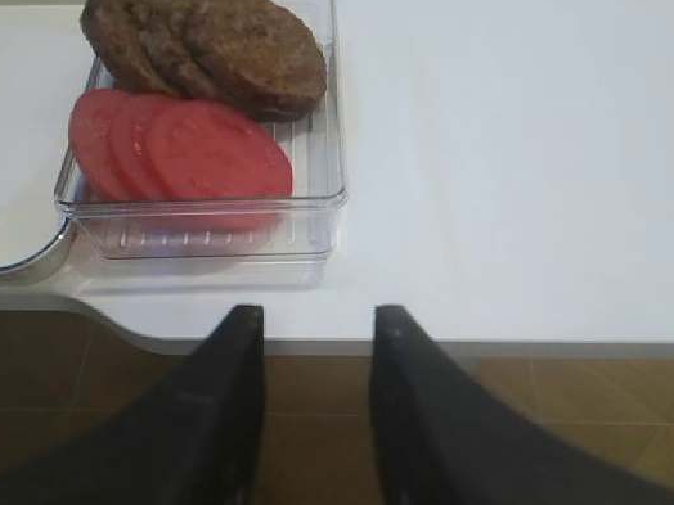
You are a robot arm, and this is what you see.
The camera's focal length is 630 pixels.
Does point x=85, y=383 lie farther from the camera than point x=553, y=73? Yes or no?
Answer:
yes
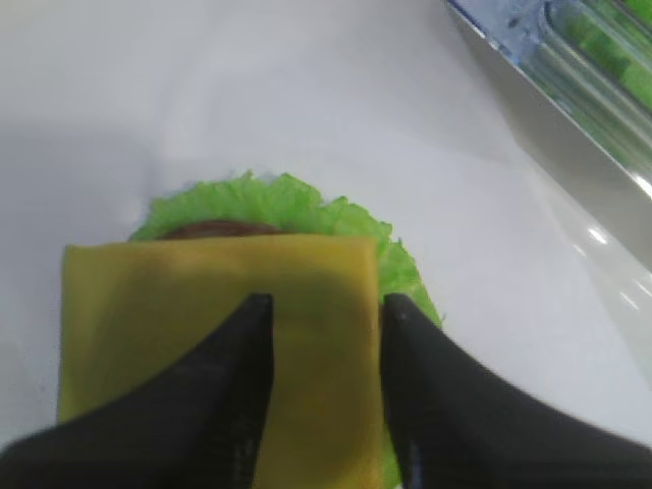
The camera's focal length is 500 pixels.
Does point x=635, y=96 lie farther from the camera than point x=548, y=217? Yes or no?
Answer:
no
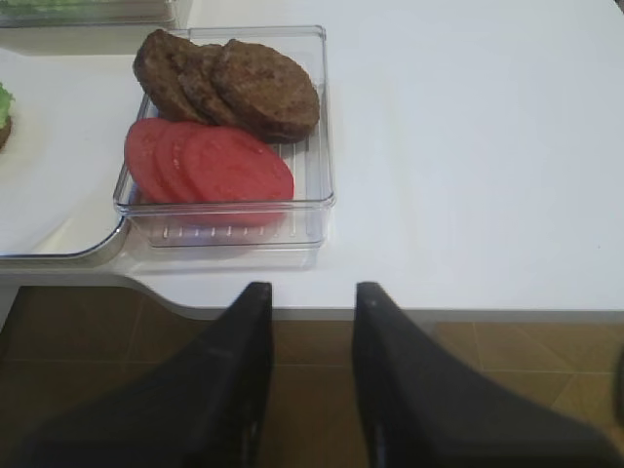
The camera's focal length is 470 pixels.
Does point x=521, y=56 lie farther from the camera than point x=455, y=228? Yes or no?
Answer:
yes
